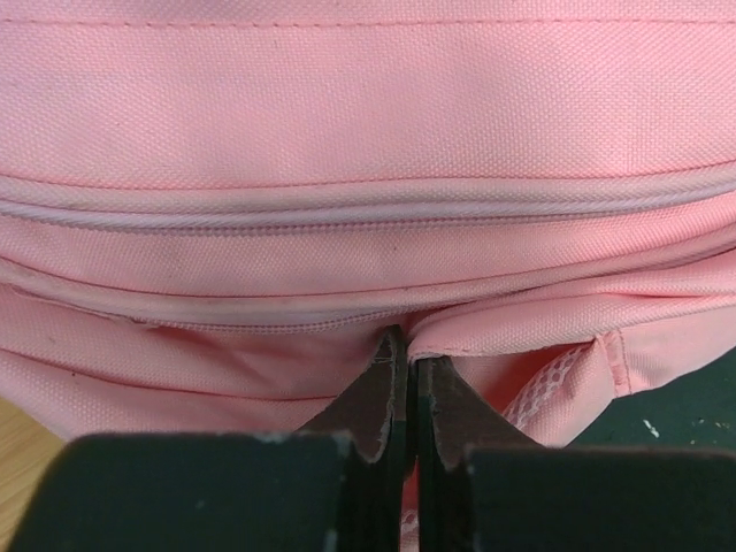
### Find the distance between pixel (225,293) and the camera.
132 millimeters

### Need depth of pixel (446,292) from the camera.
130 millimeters

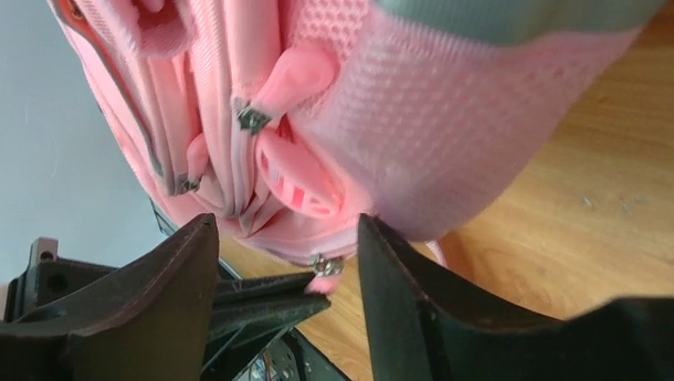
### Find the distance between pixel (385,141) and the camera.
115 millimeters

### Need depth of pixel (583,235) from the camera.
156 millimeters

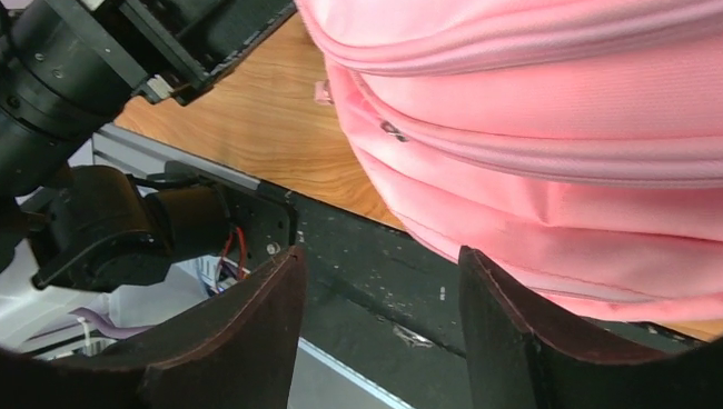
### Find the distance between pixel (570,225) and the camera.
163 millimeters

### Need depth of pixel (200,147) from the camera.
471 millimeters

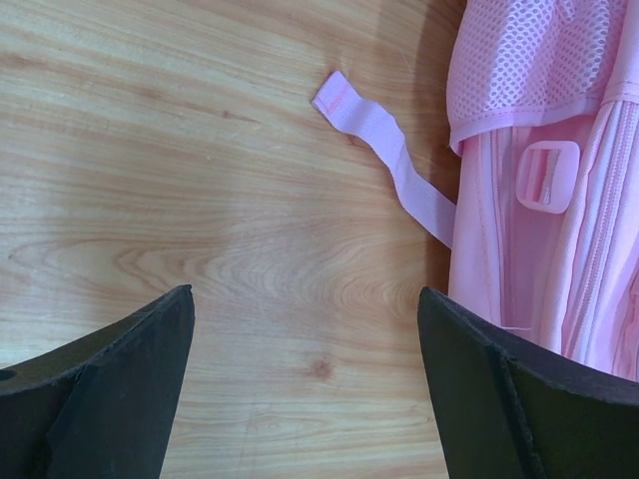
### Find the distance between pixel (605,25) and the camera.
196 millimeters

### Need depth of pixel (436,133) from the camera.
288 millimeters

